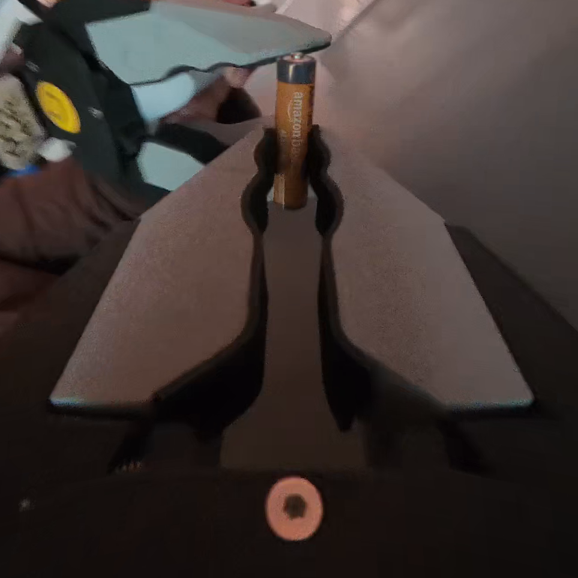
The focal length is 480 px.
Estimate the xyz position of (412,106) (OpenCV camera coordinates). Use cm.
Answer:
(6.7, -10.0, 24.3)

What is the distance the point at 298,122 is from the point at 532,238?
0.315ft

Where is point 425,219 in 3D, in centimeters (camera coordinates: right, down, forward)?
(2.7, -1.5, 9.6)

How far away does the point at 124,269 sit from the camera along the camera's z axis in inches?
3.37

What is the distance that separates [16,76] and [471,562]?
0.812 feet

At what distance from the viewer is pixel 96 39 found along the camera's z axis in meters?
0.175

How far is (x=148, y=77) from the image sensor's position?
17.3 centimetres

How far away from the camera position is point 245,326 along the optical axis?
7.7cm

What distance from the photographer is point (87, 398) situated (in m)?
0.069

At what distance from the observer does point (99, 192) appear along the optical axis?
17.83 inches

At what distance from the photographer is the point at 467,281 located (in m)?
0.084

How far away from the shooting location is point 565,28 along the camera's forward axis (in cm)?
18.0

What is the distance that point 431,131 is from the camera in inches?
8.90

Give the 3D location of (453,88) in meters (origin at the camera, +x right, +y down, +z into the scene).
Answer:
(0.082, -0.101, 0.222)
